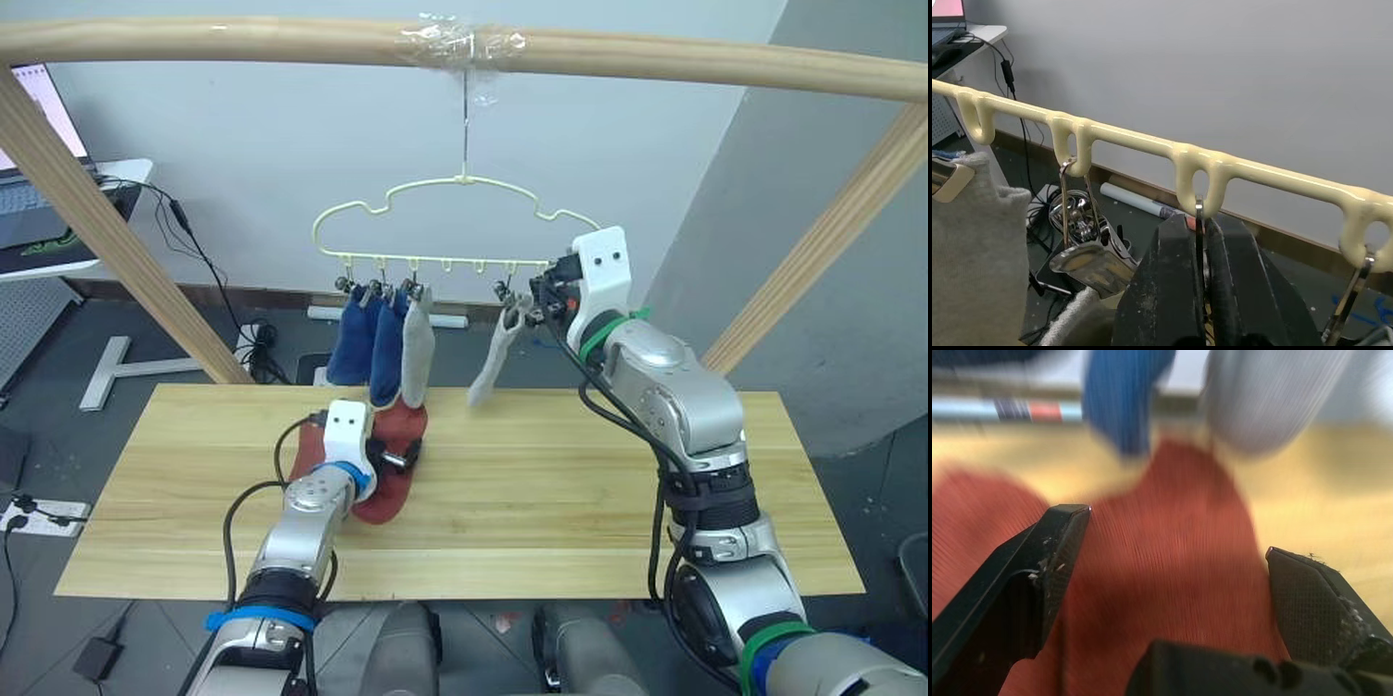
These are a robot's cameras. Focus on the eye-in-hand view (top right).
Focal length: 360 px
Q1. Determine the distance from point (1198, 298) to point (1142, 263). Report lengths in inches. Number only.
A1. 0.7

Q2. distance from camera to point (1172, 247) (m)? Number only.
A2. 0.077

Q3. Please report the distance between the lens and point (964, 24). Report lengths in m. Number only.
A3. 0.965

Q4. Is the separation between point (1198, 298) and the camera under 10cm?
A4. Yes.

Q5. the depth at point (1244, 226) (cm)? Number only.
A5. 8.5

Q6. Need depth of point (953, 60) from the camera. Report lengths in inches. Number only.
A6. 34.0

